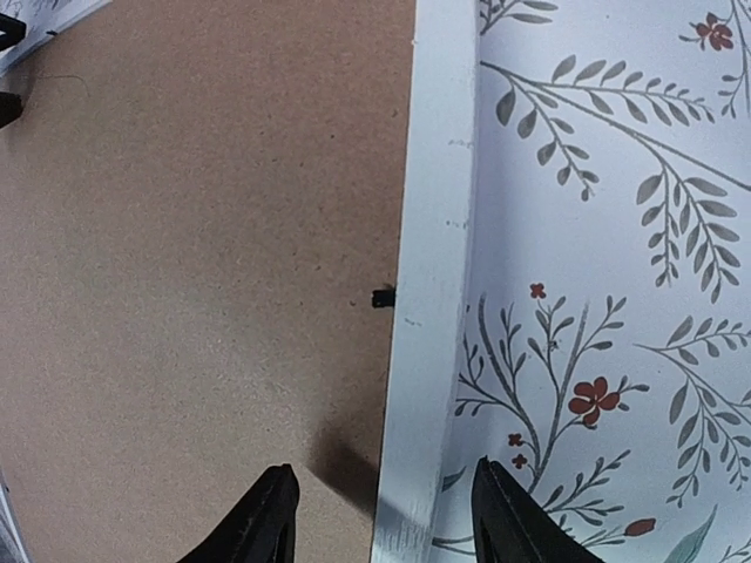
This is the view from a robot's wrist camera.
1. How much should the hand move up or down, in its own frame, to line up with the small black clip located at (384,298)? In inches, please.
1.7 inches up
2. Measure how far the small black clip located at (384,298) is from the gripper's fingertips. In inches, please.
1.9 inches
